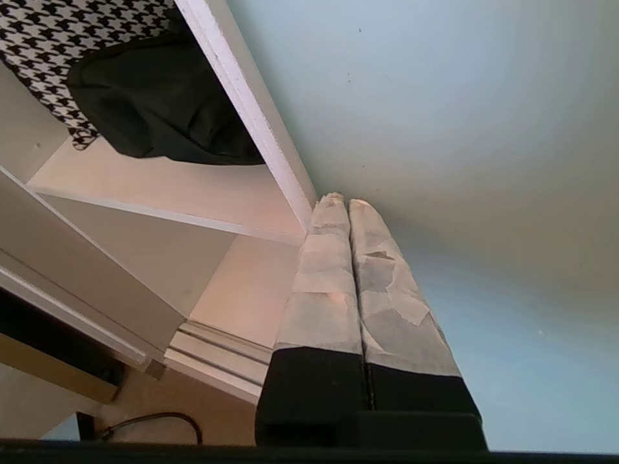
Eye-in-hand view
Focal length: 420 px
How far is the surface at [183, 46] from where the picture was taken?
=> 39.4cm
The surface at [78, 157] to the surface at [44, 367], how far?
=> 45.2cm
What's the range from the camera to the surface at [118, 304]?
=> 78.2cm
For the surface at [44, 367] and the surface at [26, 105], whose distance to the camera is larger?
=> the surface at [44, 367]
